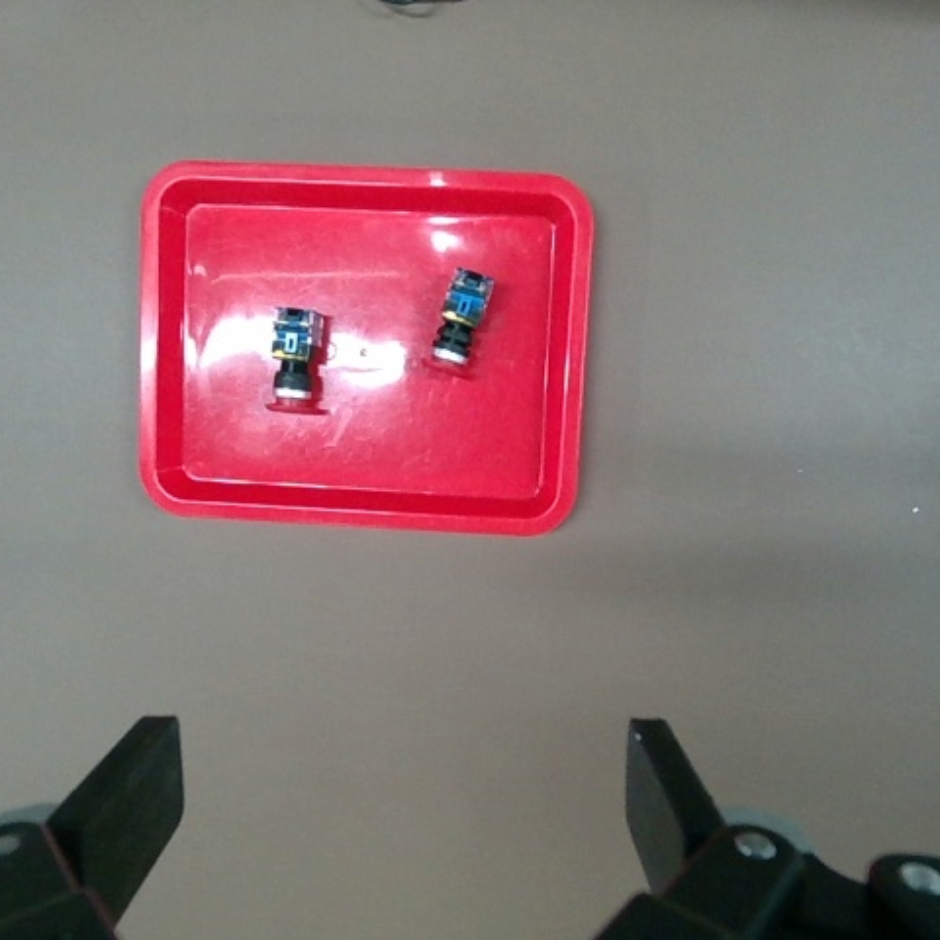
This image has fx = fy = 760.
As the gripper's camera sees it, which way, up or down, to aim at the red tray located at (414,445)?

Up.

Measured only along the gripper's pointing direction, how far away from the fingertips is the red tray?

43.8 centimeters.

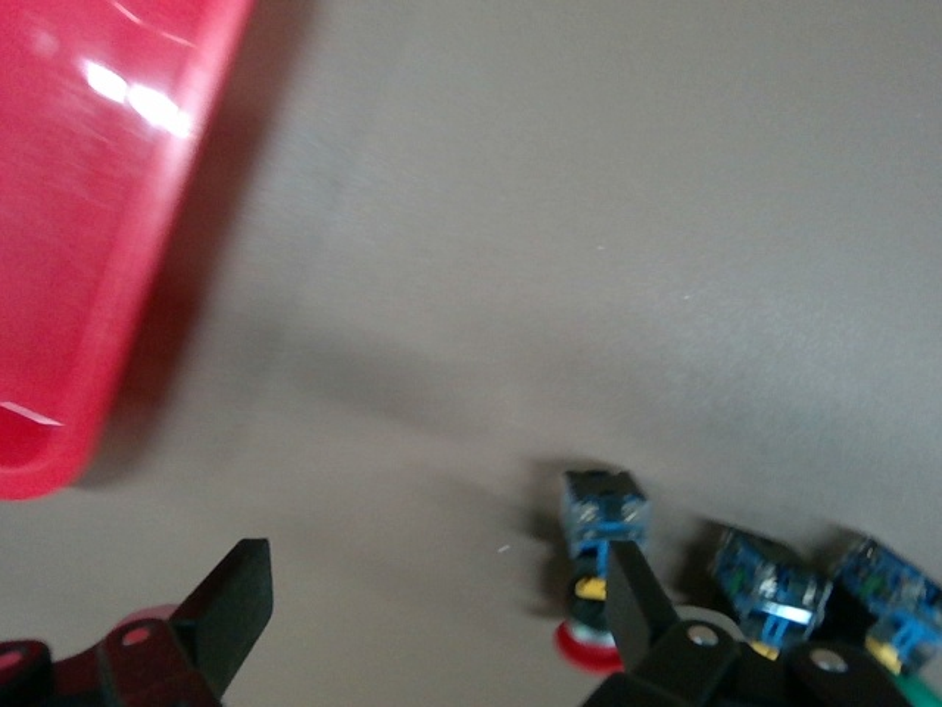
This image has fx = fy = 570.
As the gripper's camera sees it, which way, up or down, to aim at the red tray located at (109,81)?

Up.

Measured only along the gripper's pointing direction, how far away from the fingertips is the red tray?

8.3 centimeters.

